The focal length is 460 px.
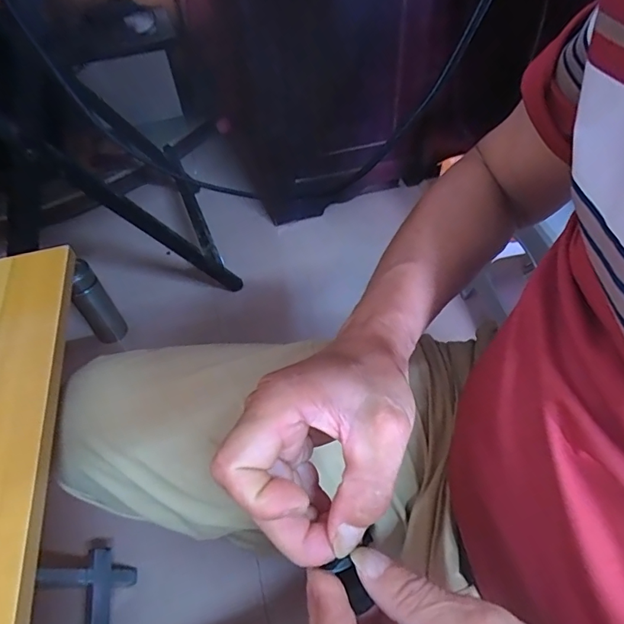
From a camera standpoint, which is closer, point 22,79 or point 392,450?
point 392,450

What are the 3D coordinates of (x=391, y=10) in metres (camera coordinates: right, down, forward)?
(0.155, -0.593, 0.902)

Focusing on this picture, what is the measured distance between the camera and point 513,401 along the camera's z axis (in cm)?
25.1

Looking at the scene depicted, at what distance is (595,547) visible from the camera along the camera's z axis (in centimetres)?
19.9

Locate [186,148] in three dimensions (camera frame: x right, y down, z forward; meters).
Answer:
(-0.385, -0.502, 1.407)

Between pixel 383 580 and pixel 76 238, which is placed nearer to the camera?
pixel 383 580

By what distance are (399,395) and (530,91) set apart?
0.219 meters

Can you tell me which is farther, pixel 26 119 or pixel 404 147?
pixel 404 147

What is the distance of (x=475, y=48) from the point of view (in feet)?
3.525

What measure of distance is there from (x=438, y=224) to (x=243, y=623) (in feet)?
2.029

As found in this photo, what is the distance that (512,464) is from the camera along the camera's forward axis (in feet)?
0.786

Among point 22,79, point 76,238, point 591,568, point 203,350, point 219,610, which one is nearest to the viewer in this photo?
point 591,568

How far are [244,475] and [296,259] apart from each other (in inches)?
40.02

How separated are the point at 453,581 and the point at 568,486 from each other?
10.8cm

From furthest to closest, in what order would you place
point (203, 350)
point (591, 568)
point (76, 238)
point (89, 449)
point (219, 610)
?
point (76, 238)
point (219, 610)
point (203, 350)
point (89, 449)
point (591, 568)

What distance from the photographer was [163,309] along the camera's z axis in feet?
3.473

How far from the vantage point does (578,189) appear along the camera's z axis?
23.8 cm

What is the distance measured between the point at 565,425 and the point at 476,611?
0.305 feet

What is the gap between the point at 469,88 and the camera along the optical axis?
3.765 ft

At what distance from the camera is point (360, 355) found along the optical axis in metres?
0.237

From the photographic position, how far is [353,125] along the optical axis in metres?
1.045

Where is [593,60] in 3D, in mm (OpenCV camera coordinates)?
(146, -130, 238)

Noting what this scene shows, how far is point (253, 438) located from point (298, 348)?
19.8 cm
